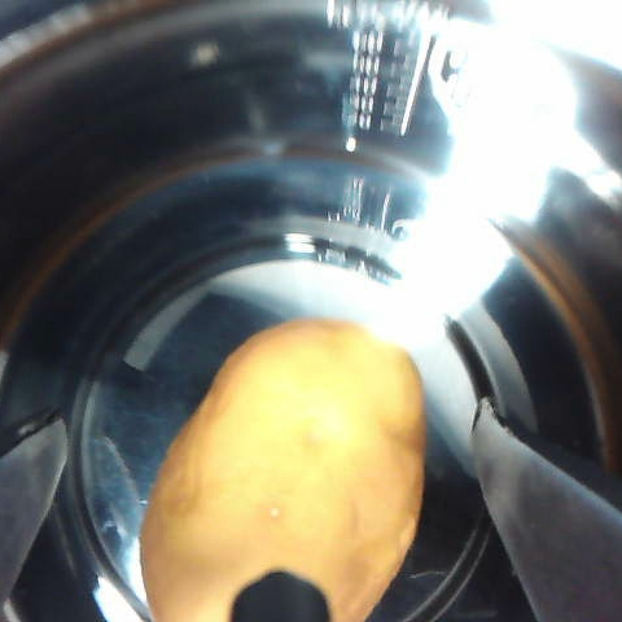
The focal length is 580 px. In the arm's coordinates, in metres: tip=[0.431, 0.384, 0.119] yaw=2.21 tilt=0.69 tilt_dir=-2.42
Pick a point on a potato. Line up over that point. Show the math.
Potato: pixel (293, 473)
Going straight down, the gripper lands at: (270, 422)
Gap right in the image ≈ 0.006 m
Gap up in the image ≈ -0.012 m
Image right, in the arm's axes = (cos(yaw), sin(yaw)) = (cos(2.21), sin(2.21)) = (-0.597, 0.803)
Image up, in the arm's axes = (-sin(yaw), cos(yaw)) = (-0.803, -0.597)
Move = gap right × image right + gap up × image up = 0.006 × (-0.597, 0.803) + (-0.012) × (-0.803, -0.597) = (0.006, 0.012) m
Target = tip + move = (0.431, 0.384) + (0.006, 0.012) = (0.437, 0.396) m
Distance to move = √(0.006² + 0.012²) = 0.013 m
Already lined up (within 0.02 m)? 0.013 < 0.02, so yes
